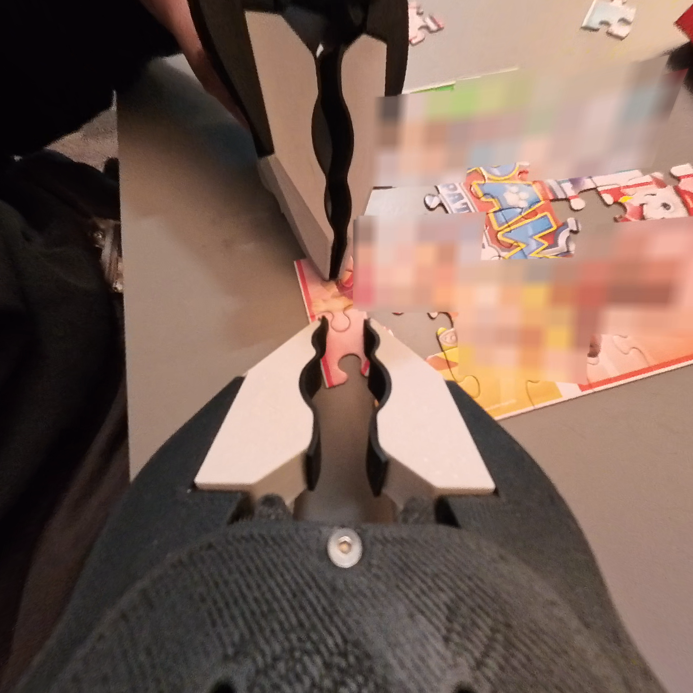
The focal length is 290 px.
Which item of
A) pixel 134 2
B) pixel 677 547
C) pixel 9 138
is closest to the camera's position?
pixel 677 547

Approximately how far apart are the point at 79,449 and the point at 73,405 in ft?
0.103

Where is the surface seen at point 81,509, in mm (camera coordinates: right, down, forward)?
(-169, 104, 185)

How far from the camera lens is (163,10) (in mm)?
130

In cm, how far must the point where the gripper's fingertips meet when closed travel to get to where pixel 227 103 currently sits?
12.2

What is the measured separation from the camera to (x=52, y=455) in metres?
0.177

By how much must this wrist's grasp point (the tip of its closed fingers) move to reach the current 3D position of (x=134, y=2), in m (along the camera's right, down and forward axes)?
(-0.120, -0.180, 0.012)

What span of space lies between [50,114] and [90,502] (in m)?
0.292

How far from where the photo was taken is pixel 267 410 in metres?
0.082

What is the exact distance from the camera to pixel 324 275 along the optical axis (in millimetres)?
162

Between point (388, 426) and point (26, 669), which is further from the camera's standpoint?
point (26, 669)

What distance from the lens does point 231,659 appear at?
0.039 m

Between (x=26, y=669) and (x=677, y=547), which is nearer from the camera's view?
(x=677, y=547)

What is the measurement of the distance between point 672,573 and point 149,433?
0.247m

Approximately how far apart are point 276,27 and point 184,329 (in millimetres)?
136

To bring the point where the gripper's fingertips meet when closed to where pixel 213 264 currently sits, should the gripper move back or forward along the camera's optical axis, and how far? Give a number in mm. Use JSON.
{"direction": "forward", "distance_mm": 21}

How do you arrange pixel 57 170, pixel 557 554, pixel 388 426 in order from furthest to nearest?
pixel 57 170 > pixel 388 426 > pixel 557 554

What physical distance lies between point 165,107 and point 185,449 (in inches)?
10.20

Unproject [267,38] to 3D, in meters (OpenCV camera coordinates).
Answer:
(-0.028, -0.110, 0.104)

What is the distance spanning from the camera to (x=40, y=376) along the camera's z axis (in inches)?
6.76

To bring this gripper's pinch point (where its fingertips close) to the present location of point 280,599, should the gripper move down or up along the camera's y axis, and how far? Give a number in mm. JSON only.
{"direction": "down", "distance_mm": 53}

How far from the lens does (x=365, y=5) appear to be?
0.119m

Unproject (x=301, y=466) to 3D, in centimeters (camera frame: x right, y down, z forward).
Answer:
(-1.1, 2.9, 6.9)

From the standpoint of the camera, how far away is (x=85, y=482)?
191 mm

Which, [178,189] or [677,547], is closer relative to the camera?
[677,547]

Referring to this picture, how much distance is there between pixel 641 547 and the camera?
0.423 ft

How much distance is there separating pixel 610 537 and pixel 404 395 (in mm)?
131
